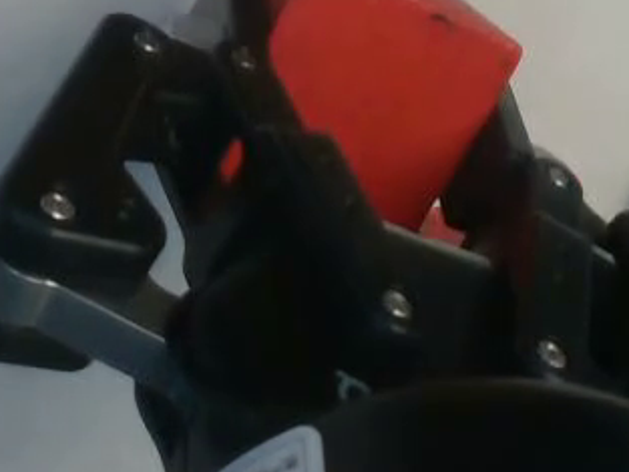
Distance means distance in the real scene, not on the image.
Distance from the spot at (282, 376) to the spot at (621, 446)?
3.9 cm.
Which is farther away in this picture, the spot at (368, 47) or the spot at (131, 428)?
The spot at (131, 428).
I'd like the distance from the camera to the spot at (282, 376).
14.1 cm.
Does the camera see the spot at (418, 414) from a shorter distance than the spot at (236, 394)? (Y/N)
Y.
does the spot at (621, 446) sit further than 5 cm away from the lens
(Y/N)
Y.
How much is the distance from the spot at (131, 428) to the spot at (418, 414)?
26.0 cm.
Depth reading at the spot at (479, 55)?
22.1 cm.
